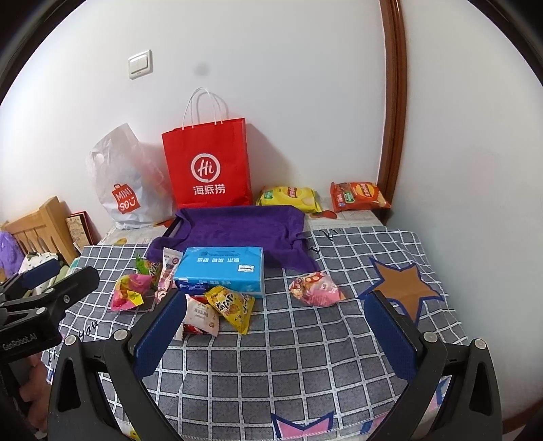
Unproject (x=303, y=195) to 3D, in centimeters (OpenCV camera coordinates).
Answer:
(8.4, -10.7, 62.8)

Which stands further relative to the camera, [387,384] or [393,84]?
[393,84]

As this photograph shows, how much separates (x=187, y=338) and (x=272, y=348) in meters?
0.134

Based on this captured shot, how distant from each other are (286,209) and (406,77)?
579 mm

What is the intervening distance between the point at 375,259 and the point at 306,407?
1.119 feet

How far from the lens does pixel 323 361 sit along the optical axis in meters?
0.249

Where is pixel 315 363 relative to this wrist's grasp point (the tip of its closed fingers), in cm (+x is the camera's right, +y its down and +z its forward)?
(5.5, 15.0, 12.0)

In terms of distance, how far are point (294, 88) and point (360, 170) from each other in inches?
14.02

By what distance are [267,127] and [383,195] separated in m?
0.473

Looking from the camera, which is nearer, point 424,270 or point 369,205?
point 424,270

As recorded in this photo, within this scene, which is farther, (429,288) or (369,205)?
(369,205)

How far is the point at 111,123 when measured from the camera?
48.5 cm

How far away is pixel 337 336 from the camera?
280 millimetres

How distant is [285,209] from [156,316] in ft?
1.690

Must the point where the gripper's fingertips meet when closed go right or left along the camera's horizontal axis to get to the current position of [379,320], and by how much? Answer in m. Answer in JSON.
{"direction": "right", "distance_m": 0.048}

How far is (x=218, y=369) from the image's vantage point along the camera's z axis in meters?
0.240

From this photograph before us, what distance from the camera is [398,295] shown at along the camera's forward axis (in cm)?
33.1

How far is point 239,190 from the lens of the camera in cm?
57.0

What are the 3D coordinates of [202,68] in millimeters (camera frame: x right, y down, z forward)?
(-213, -473, 443)

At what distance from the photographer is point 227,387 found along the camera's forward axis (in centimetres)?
22.2

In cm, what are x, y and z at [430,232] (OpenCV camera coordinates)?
(43.6, 0.4, 47.2)

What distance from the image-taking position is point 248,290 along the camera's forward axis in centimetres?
34.1

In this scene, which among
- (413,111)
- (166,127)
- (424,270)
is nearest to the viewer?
(424,270)

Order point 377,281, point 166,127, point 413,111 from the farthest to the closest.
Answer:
point 166,127, point 413,111, point 377,281

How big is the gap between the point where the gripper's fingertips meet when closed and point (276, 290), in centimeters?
25.7

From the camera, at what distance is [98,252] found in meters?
0.437

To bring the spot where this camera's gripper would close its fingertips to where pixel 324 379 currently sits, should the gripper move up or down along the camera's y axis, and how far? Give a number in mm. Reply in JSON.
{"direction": "down", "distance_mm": 166}
